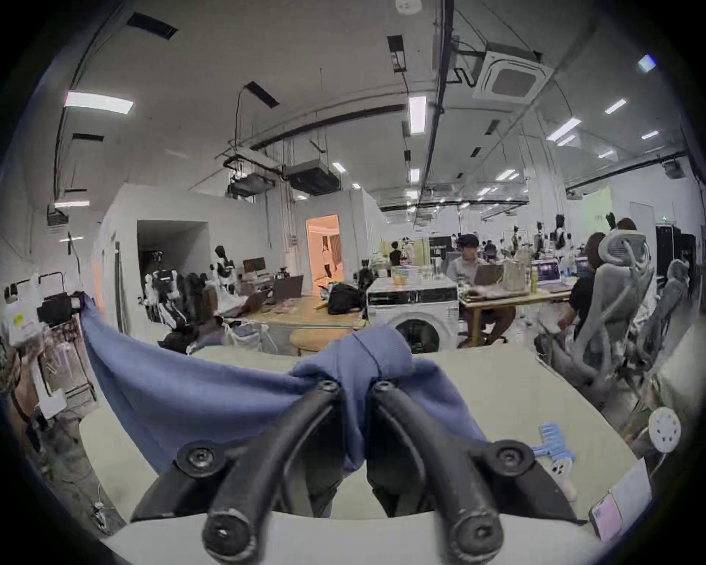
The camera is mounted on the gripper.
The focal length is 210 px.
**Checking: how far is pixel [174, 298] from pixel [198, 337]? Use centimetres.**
73.9 centimetres

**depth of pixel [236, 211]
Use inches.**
199.6 inches

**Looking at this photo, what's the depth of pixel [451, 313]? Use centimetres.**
120.8 centimetres

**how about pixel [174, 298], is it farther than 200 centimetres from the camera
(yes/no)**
yes

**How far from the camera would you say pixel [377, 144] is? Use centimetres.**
668.2 centimetres

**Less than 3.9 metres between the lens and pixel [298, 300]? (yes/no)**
yes

